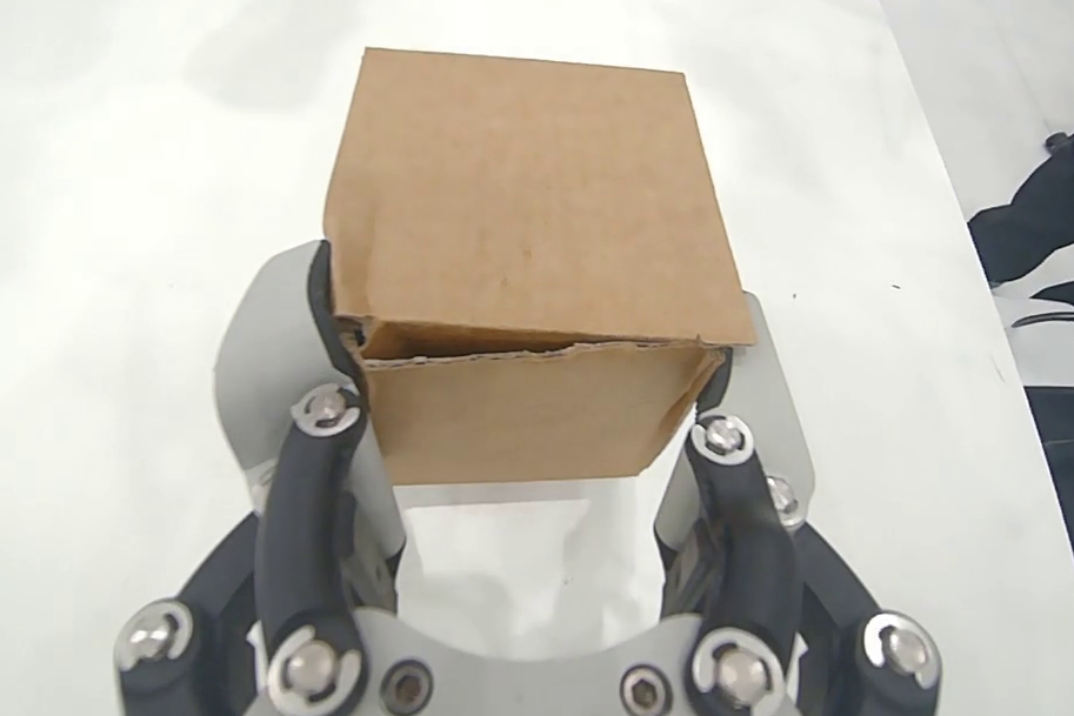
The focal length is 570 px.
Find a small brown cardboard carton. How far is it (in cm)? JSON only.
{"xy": [540, 292], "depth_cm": 10.4}
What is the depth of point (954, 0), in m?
1.698
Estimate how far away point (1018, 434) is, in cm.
22.8
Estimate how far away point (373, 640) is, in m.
0.062
